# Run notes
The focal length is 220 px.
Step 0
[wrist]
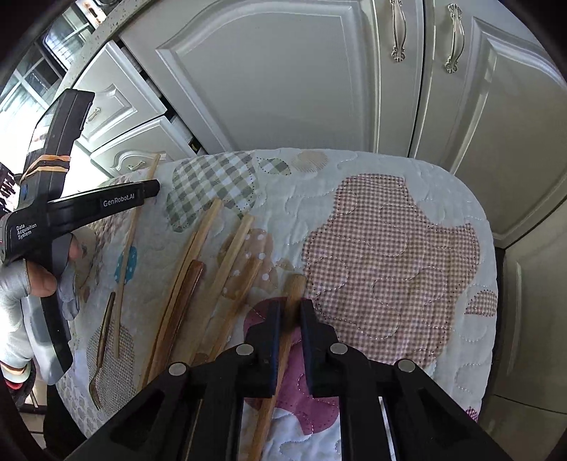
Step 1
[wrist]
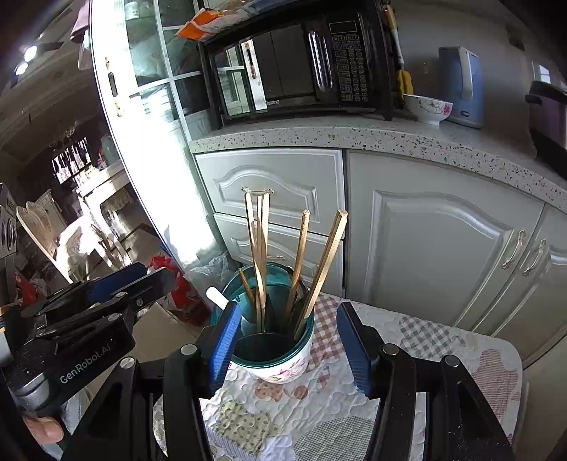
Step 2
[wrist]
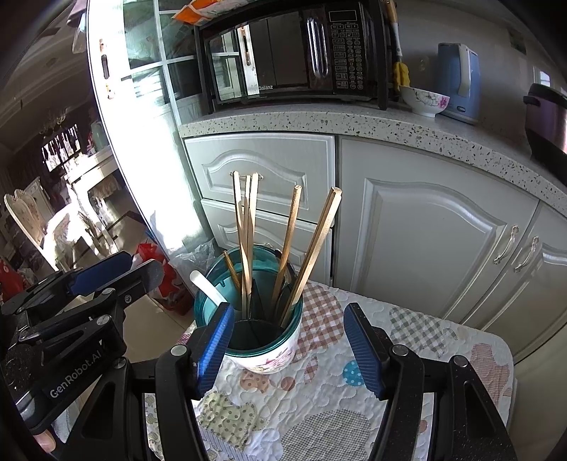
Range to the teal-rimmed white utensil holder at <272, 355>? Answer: Depth: 20.2 centimetres.
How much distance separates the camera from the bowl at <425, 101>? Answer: Depth: 30.4 centimetres.
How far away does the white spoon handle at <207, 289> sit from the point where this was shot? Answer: It's 23.7 centimetres away.
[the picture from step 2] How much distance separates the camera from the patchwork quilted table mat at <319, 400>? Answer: About 24.0 centimetres from the camera.
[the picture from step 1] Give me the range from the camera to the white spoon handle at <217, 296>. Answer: Looks like 24.8 centimetres.
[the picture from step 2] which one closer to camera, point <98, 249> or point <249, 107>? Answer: Point <249, 107>, I think.
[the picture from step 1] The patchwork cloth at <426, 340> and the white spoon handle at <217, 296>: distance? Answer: Somewhere around 32.2 centimetres.
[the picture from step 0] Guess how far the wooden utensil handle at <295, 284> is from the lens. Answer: Close to 13.0 centimetres.
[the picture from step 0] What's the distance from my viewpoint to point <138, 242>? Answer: About 18.4 centimetres from the camera.
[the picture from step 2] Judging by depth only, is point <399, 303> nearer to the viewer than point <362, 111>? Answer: No.
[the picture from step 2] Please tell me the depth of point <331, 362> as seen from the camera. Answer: Approximately 27.9 centimetres.
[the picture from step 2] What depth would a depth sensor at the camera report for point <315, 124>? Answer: It's 35.2 centimetres away.
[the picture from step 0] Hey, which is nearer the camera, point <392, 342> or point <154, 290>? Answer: I'd say point <392, 342>.
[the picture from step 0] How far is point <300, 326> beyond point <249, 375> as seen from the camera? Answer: 5.1 centimetres, approximately.
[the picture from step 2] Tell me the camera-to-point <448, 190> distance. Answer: About 31.0 centimetres from the camera.
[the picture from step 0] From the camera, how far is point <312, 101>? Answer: About 28.3 centimetres from the camera.
